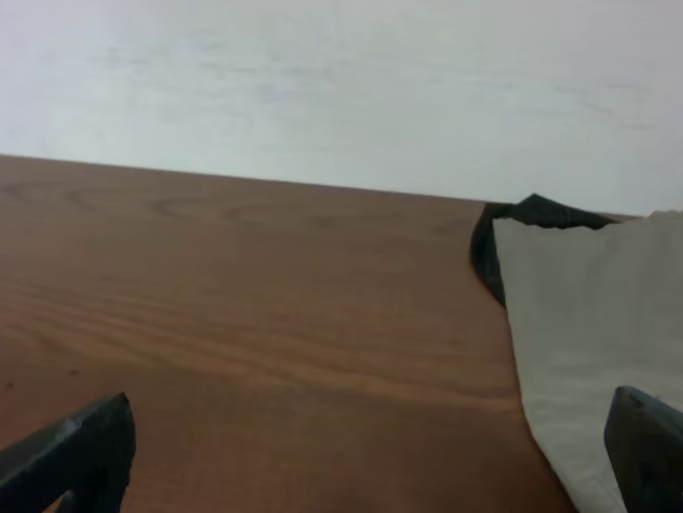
Tell me the distance from the camera to the spot at (200, 300). 411 millimeters
Of the spot at (492, 482) and the spot at (264, 254), which lies nearer to the camera? the spot at (492, 482)
the depth at the spot at (180, 267)? 454 millimeters
The spot at (180, 389) — depth? 326 millimeters
Depth of the spot at (677, 169) from the viewer? 519 millimeters
